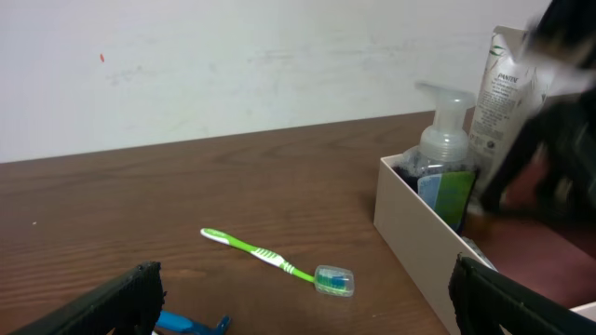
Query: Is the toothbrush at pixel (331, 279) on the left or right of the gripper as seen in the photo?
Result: right
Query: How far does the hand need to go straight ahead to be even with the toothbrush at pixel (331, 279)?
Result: 5.2 in
